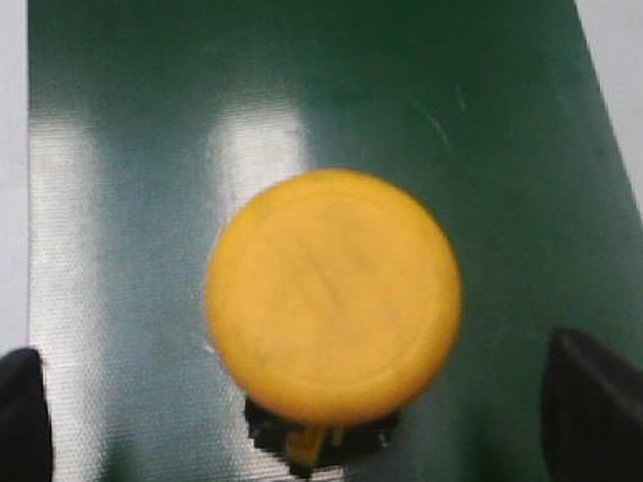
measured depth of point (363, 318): 3.2 in
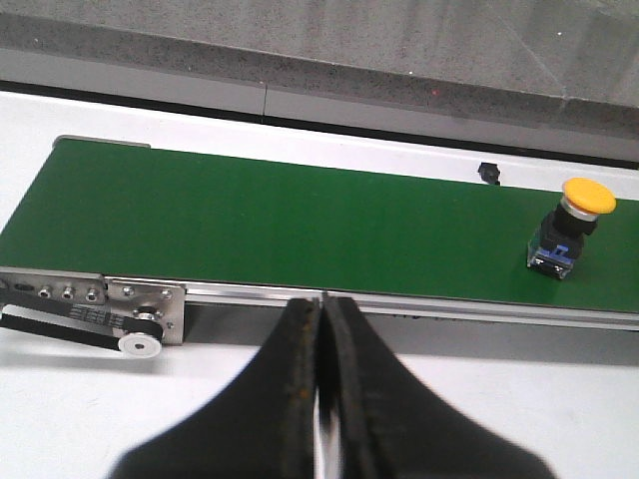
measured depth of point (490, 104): 24.3 in
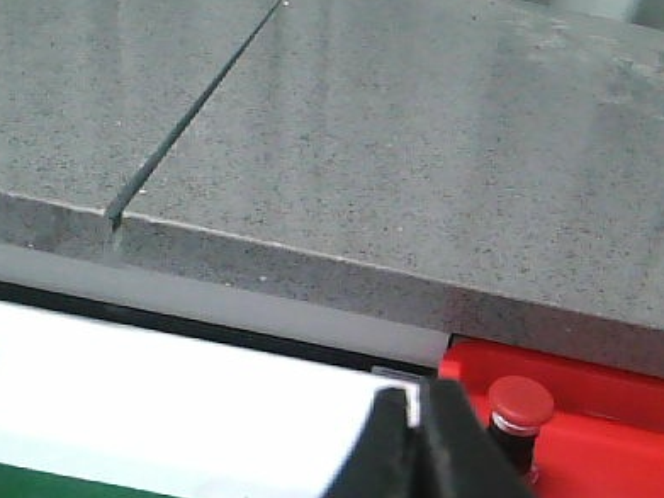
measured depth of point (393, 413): 4.0 in
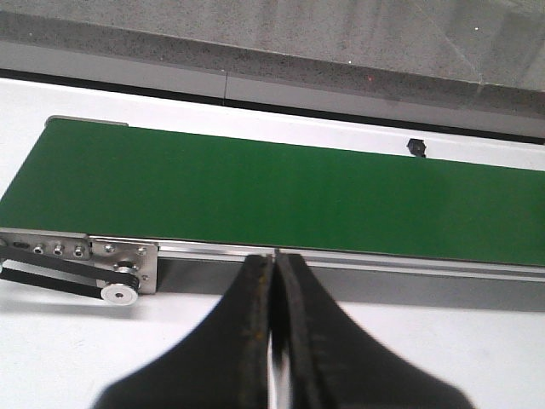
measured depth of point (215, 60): 22.9 in
